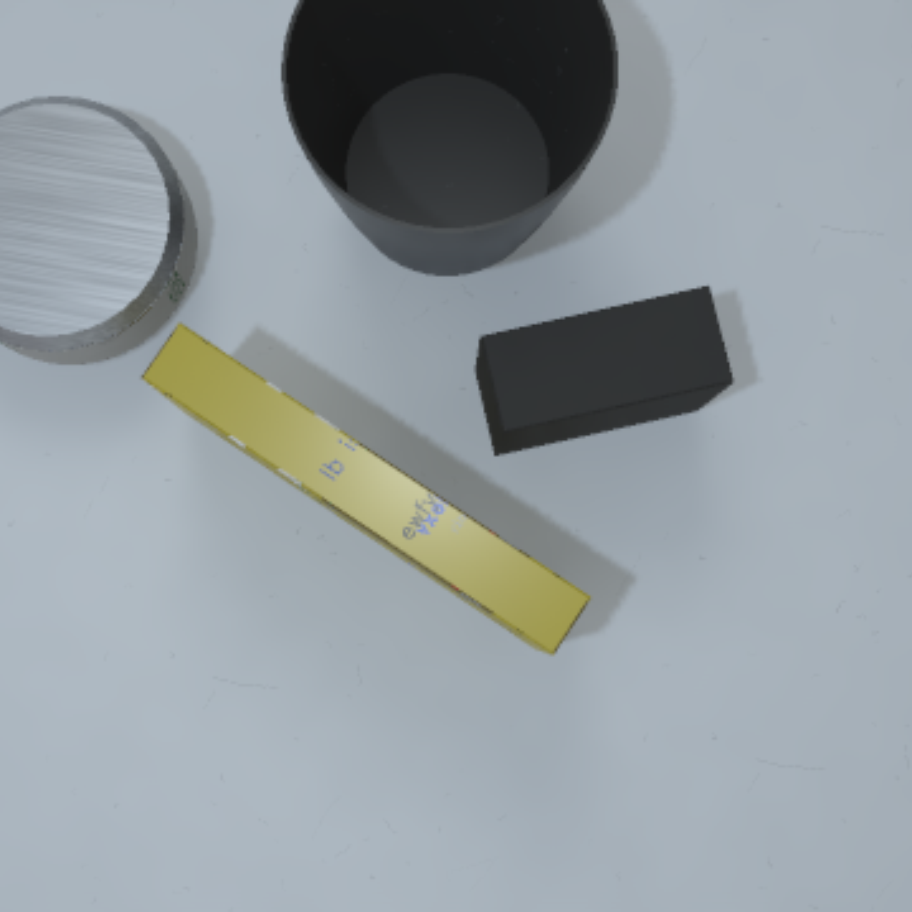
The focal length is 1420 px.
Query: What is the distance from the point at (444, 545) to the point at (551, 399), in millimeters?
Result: 57
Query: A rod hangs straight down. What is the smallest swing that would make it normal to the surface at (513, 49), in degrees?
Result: 82
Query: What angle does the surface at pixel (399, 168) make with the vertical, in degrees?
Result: 90
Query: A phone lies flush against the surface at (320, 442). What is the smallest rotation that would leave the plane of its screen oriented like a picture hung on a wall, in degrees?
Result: 90
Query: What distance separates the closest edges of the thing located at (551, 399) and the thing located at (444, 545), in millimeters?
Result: 27
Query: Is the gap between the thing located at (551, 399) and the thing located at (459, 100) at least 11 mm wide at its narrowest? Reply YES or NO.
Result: YES
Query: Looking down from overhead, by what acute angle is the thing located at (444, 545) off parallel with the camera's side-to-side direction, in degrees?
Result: 34
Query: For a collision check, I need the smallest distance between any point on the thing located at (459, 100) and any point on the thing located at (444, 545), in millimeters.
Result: 54
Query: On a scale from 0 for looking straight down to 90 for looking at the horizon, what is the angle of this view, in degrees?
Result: 6
